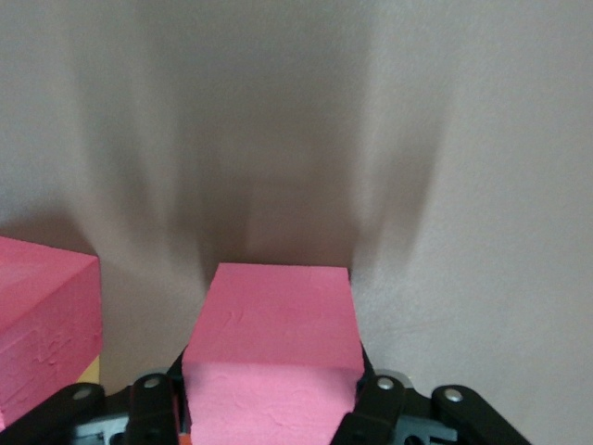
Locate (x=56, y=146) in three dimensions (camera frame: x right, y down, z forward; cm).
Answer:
(-10.5, -3.4, 15.4)

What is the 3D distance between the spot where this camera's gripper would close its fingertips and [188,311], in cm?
5.3

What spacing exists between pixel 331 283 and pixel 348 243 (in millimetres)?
20

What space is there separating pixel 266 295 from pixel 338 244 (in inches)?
1.63

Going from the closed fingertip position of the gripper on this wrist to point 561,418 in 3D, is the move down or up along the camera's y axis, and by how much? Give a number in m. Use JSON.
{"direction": "down", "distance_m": 0.039}

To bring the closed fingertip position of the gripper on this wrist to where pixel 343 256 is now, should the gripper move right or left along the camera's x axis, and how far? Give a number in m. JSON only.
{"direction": "right", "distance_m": 0.030}

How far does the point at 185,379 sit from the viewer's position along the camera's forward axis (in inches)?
4.68

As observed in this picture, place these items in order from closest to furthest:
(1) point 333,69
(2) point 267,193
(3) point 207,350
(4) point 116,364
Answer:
(3) point 207,350
(1) point 333,69
(2) point 267,193
(4) point 116,364

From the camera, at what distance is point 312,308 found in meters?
0.14

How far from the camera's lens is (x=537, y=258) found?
15.6 centimetres

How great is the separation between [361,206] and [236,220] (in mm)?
55

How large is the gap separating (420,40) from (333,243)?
8.6 centimetres

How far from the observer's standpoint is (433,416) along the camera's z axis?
0.10m

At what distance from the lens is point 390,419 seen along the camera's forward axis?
0.298ft

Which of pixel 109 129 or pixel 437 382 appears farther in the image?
pixel 437 382

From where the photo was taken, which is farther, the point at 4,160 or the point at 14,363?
the point at 4,160

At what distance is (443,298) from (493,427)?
0.258 ft

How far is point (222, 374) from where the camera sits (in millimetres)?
111

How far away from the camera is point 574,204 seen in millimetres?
146

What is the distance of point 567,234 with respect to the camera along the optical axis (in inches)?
5.95

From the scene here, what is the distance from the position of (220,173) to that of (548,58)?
131 millimetres

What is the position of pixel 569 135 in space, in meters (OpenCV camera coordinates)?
(0.103, -0.035, 0.136)

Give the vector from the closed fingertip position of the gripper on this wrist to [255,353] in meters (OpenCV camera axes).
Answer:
(-0.004, -0.022, -0.051)

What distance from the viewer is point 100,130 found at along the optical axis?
150 millimetres

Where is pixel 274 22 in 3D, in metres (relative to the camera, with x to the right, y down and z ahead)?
(-0.009, -0.074, 0.130)

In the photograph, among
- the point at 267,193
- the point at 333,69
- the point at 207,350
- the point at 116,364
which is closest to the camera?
the point at 207,350

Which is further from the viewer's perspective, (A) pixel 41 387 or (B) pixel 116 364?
(B) pixel 116 364
